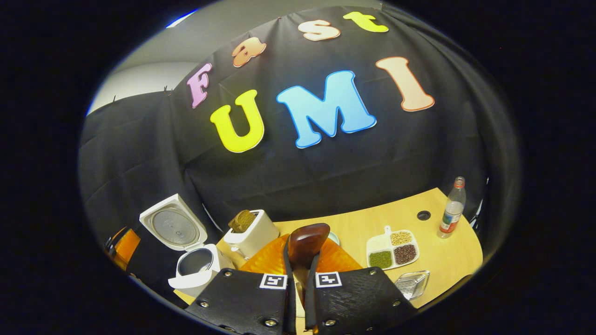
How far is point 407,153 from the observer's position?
18.88 inches

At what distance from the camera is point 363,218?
50.0 cm

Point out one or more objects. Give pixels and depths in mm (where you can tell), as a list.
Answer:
- rice cooker (195, 266)
- white toaster (251, 233): 420 mm
- dark wooden spoon (305, 240): 89 mm
- small metal mesh holder (412, 284)
- water bottle (451, 209)
- wooden table (442, 264)

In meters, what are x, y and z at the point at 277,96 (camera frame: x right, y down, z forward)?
(-0.091, -0.351, 0.555)

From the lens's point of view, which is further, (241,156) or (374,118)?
(241,156)

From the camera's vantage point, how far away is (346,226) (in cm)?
49.5

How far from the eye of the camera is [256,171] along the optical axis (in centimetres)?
68.2

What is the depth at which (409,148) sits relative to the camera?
470 millimetres

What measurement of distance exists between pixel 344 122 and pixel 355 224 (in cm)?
43.3

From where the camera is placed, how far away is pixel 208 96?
2.054ft

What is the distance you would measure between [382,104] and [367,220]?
499 mm

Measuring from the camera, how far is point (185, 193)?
75.9cm

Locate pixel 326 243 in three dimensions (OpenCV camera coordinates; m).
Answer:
(0.023, 0.070, 0.111)

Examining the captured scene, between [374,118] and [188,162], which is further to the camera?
[188,162]

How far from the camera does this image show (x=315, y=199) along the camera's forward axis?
651 mm

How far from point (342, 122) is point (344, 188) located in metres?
0.300

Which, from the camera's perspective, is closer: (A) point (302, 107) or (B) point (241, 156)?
(A) point (302, 107)

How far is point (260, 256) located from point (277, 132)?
57.4cm
